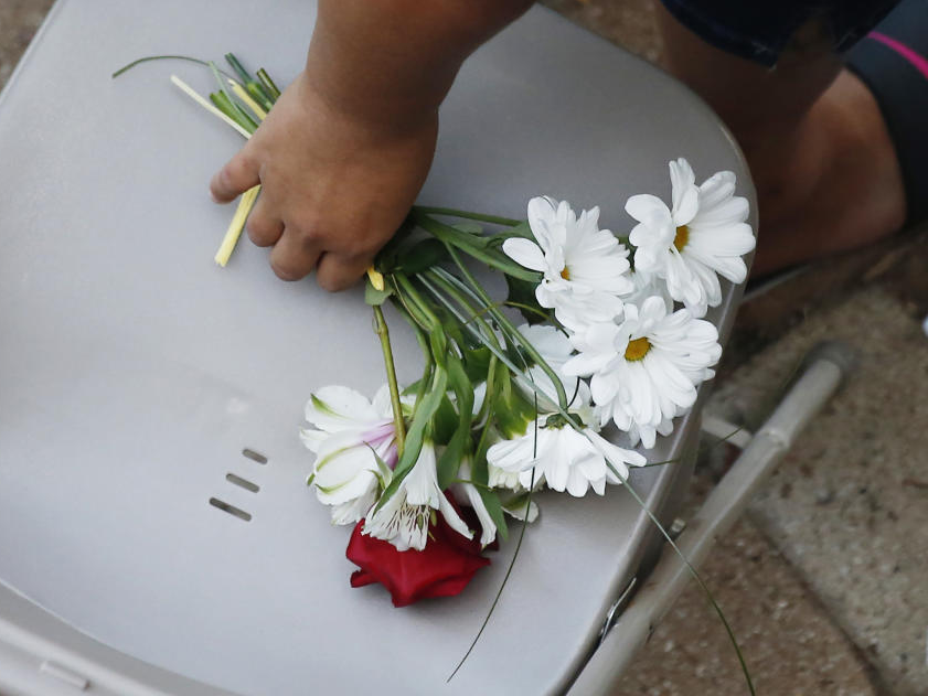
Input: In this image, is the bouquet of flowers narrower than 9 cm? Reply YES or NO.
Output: NO
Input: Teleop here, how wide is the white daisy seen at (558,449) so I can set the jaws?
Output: about 6.4 cm
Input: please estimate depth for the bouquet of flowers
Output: about 69.8 cm
